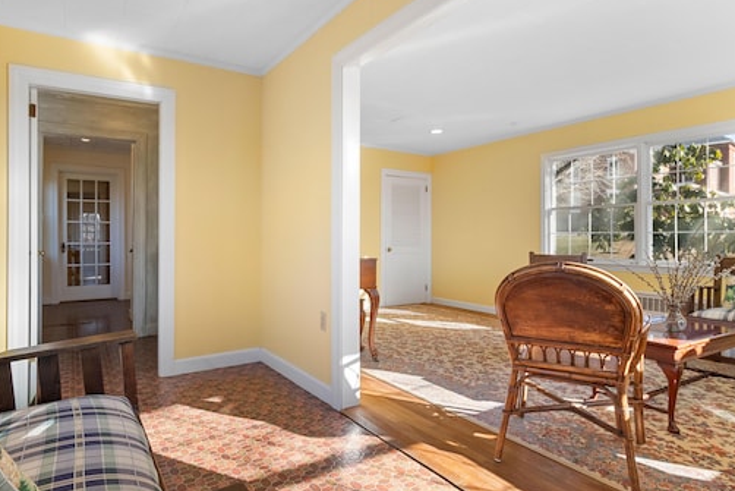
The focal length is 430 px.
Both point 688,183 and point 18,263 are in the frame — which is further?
point 688,183

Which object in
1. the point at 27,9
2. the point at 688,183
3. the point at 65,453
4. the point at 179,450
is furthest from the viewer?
the point at 688,183

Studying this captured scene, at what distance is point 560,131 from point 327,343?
4270 millimetres

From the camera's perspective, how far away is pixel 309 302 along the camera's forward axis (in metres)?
2.98

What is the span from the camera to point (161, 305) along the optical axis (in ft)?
10.4

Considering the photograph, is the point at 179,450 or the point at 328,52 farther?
the point at 328,52

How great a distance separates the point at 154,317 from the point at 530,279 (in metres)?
4.04

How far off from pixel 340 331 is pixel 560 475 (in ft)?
4.32

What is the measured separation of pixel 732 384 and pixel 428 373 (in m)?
2.13

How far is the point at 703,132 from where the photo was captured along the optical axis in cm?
427

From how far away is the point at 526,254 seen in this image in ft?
19.2

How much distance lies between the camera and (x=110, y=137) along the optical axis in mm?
4317

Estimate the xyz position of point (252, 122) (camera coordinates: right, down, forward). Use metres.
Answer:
(-0.97, -1.03, 3.60)

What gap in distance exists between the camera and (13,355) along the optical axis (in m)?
1.41

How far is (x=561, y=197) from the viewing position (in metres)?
5.59

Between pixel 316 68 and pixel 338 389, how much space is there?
2.09 meters

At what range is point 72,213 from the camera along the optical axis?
6466 mm

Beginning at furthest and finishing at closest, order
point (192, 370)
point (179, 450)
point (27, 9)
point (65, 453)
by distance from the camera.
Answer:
point (192, 370), point (27, 9), point (179, 450), point (65, 453)

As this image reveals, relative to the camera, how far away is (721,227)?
4.26 m

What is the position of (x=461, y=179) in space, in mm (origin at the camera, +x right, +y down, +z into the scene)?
(1424, -1009, 6760)

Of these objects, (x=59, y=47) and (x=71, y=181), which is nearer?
(x=59, y=47)

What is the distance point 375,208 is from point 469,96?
264 cm

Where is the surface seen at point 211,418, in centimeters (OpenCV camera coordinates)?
(-90, 100, 245)
